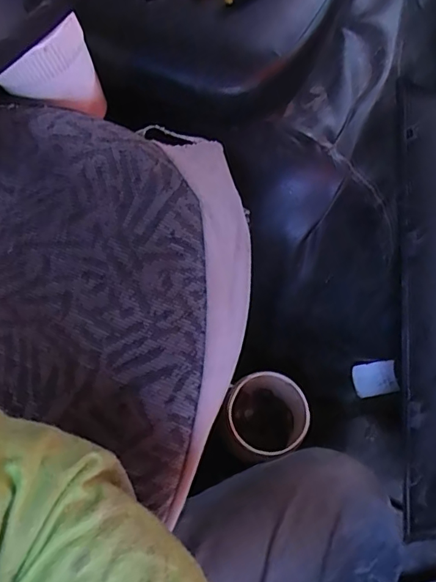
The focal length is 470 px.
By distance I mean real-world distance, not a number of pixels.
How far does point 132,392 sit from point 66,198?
153mm

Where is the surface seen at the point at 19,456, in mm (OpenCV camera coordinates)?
(-89, 74, 220)

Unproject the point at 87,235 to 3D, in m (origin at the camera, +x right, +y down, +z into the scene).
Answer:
(-0.095, -0.041, 0.342)

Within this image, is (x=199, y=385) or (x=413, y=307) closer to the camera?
(x=199, y=385)

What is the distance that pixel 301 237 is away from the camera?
0.515m

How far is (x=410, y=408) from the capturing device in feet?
1.738

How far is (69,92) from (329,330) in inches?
16.49

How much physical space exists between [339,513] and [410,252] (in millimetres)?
294

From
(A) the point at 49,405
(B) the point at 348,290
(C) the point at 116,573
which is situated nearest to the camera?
(C) the point at 116,573

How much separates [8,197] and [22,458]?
0.221 m

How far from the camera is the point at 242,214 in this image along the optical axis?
35.9cm

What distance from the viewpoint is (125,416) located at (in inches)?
12.13

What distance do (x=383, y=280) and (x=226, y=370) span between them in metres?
0.324

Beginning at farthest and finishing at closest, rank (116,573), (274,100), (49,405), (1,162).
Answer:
1. (274,100)
2. (1,162)
3. (49,405)
4. (116,573)

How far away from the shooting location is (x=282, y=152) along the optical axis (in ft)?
1.616

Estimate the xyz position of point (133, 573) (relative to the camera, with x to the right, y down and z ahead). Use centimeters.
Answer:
(-3.5, 11.8, 20.6)

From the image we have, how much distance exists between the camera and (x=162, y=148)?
1.243 ft

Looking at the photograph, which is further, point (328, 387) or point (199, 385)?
point (328, 387)

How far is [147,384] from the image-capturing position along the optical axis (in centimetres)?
31.2

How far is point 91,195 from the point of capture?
35.0 centimetres

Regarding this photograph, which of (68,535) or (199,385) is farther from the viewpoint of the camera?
(199,385)

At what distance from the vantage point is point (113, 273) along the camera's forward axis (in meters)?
0.333

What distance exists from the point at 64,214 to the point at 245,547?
0.966ft
